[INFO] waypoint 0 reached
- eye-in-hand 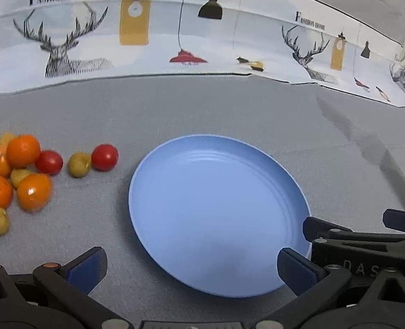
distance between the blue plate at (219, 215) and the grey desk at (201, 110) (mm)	189
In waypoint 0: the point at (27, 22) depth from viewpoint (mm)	373
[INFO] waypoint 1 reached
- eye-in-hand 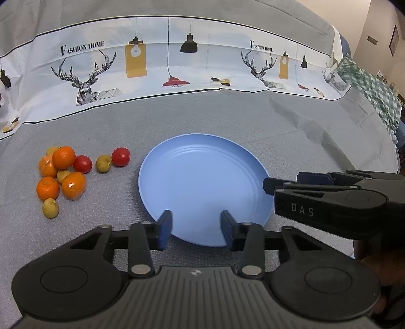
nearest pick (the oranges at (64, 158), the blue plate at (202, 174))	oranges
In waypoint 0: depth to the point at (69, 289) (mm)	70
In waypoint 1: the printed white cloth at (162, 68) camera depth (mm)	511
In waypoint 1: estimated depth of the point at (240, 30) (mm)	518
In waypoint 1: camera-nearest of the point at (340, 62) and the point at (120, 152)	point at (120, 152)
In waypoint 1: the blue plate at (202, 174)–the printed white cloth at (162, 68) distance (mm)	398
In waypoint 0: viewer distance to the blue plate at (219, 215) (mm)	277
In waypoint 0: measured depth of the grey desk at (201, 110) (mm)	403
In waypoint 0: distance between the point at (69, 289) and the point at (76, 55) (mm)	483
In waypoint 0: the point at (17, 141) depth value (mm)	218
